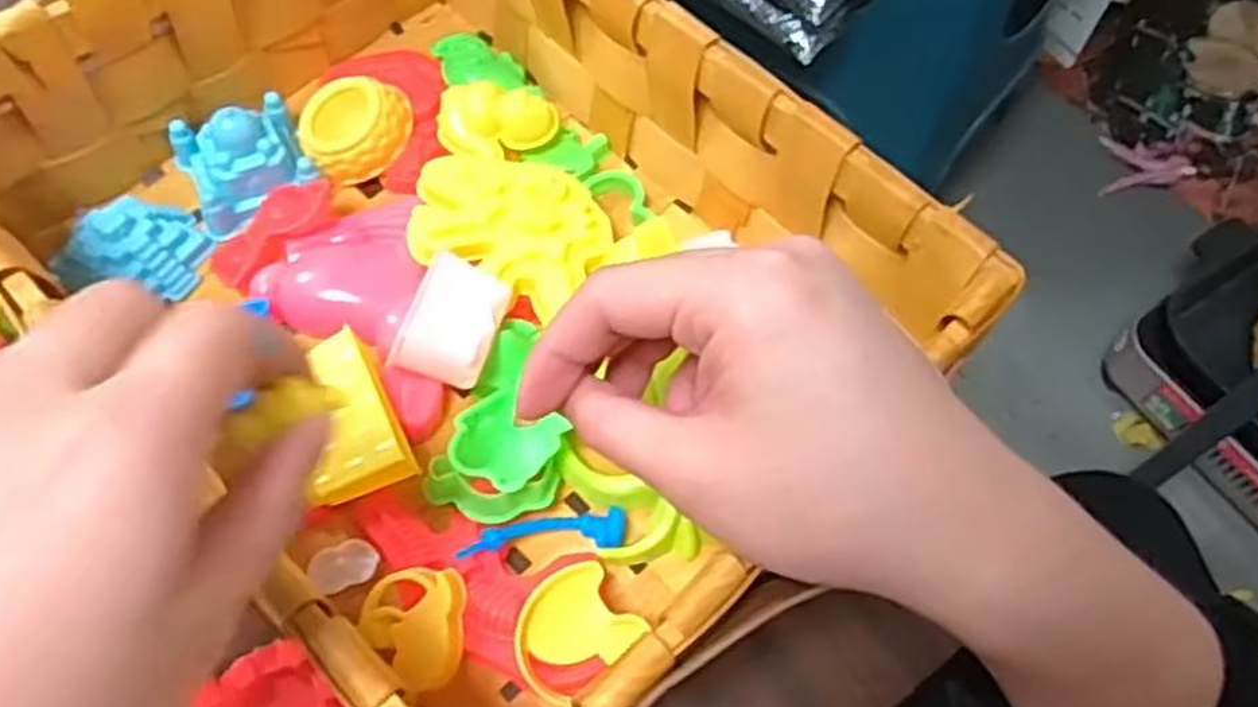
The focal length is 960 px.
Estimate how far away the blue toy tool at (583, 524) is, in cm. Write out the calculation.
Edge pixels: (463, 548), (626, 537)
Real size parallel to the image plane: about 5.8 cm
Apparent size = sqrt((626 - 463)^2 + (548 - 537)^2) = 163 px
Depth = focal length * real size / apparent size = 960 * 5.8 / 163 = 34.2 cm
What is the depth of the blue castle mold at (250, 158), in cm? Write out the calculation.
Edge pixels: (175, 120), (227, 238)
Real size parallel to the image plane: about 5.4 cm
Apparent size = sqrt((227 - 175)^2 + (238 - 120)^2) = 129 px
Depth = focal length * real size / apparent size = 960 * 5.4 / 129 = 40.2 cm
